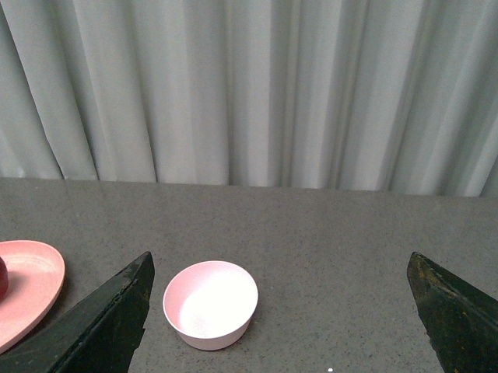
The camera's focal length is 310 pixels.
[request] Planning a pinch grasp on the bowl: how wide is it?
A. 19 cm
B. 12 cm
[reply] B
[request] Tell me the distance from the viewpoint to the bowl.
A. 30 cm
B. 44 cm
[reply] B
